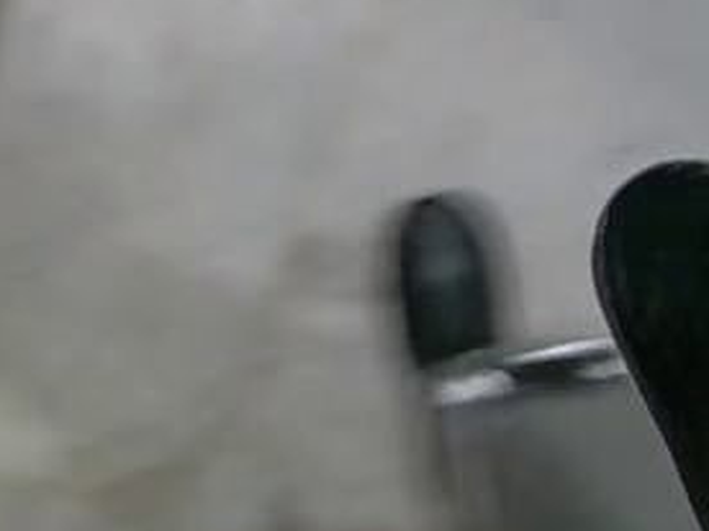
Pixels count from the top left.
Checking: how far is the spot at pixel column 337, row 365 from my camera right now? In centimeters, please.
Approx. 67.6 centimetres
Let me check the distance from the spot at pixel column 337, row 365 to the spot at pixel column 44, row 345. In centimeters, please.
Approx. 19.1 centimetres
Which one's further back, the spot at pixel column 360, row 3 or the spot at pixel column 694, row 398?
The spot at pixel column 360, row 3
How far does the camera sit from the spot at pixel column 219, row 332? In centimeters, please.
Approx. 67.4 centimetres
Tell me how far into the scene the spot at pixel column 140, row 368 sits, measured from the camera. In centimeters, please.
Approx. 67.8 centimetres
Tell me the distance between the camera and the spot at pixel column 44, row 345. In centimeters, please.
Approx. 67.9 centimetres
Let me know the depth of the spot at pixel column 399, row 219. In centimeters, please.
Approx. 66.3 centimetres
